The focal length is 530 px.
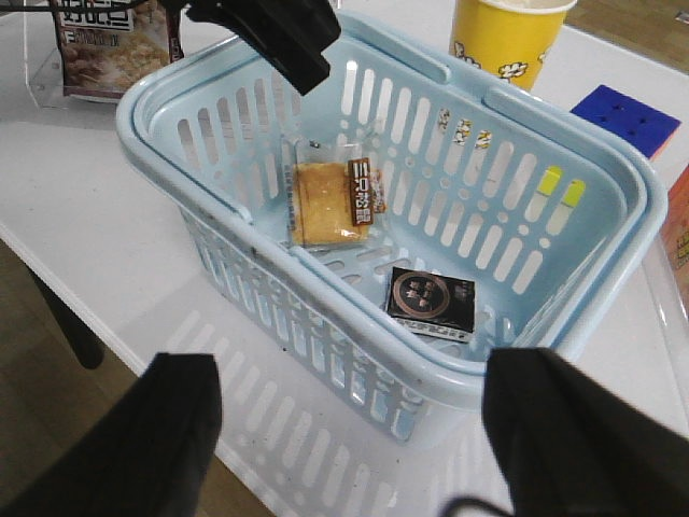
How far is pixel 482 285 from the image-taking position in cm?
48.4

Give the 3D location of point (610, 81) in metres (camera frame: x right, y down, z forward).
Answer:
(0.372, -0.227, 0.737)

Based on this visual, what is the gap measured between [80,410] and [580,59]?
1183 millimetres

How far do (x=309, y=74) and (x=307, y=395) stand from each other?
24.7cm

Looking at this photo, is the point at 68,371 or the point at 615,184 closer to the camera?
the point at 615,184

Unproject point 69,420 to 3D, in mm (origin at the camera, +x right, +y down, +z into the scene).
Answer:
(-589, 378, 1160)

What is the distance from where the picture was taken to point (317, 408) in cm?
41.6

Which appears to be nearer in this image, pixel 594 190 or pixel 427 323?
pixel 594 190

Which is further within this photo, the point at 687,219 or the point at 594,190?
the point at 687,219

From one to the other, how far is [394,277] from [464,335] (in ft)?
0.247

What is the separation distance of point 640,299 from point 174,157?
437 mm

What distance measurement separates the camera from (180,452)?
0.082 meters

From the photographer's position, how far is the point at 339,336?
334 millimetres

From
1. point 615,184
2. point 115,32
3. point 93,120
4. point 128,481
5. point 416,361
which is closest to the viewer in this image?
point 128,481

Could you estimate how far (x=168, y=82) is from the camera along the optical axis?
1.187ft

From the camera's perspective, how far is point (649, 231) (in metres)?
0.303

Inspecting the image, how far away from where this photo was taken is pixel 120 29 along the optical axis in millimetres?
572

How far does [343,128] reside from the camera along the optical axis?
1.636 feet

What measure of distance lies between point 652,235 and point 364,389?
204 mm

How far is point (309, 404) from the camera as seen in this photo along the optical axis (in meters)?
0.417

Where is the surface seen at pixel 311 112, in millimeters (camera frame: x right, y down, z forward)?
(-27, -122, 486)

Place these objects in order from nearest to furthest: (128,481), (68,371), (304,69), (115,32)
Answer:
(128,481)
(304,69)
(115,32)
(68,371)

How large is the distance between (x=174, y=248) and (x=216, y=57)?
197 mm
